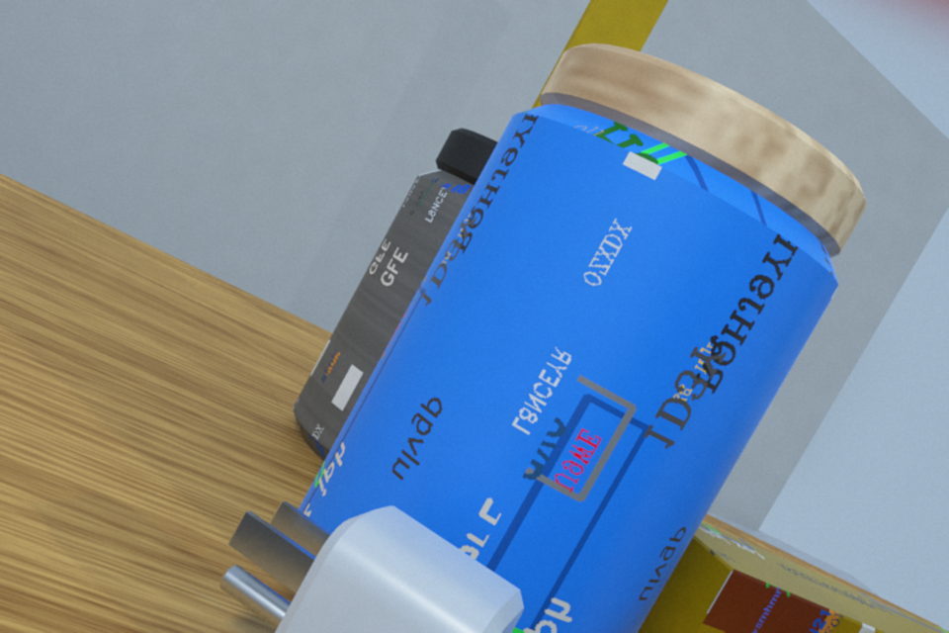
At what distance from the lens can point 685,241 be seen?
0.175 m

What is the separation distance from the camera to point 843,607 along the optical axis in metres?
0.306

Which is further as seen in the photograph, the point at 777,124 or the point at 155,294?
the point at 155,294

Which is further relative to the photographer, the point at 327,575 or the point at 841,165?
the point at 841,165

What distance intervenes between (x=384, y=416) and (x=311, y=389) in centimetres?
10.6

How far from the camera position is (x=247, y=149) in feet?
11.572

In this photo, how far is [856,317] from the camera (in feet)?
17.574

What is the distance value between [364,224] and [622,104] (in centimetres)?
369.6

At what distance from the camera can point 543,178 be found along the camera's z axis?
0.611 feet

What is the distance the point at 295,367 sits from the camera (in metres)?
0.391

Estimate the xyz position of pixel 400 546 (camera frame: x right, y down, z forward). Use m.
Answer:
(-0.012, 0.036, 0.145)

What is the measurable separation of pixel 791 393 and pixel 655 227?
545.9 centimetres

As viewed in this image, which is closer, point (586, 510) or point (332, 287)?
point (586, 510)

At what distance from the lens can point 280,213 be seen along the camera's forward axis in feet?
12.011

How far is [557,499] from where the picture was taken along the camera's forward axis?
179 mm

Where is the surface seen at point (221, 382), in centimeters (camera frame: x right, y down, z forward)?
(-8.6, 2.2, 31.5)

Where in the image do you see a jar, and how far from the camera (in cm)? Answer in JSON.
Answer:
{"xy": [599, 336], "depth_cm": 17.7}

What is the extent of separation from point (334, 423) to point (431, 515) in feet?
0.353
